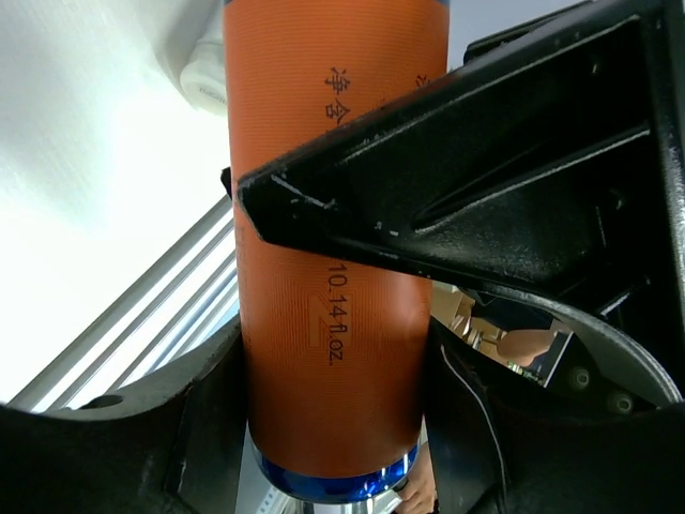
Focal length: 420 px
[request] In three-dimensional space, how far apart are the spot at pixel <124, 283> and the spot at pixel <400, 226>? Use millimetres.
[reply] Straight line: 266 millimetres.
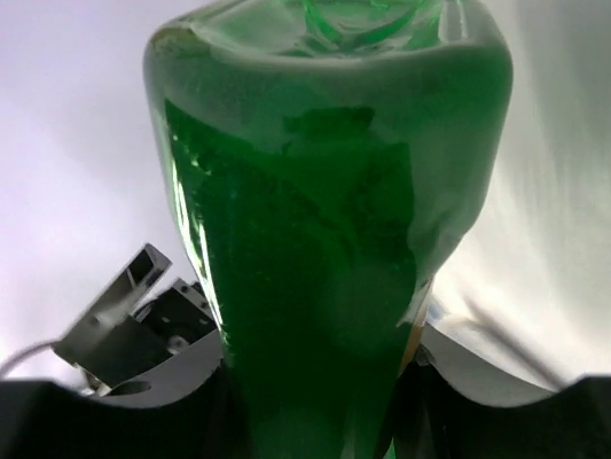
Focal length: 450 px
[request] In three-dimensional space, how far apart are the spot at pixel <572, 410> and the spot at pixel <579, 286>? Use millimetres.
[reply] Straight line: 149 millimetres.
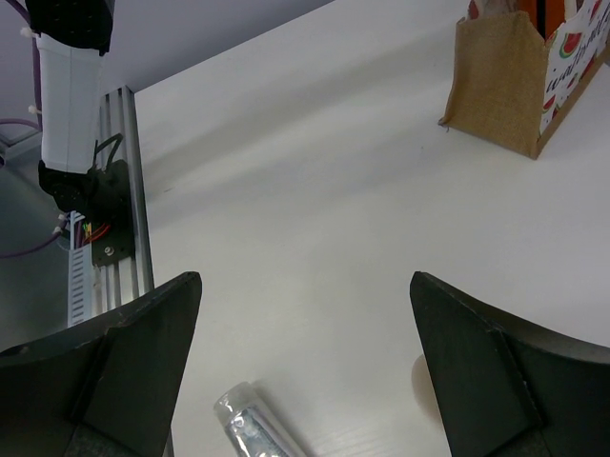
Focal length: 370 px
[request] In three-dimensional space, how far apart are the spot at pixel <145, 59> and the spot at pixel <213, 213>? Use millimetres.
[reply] Straight line: 413 millimetres.
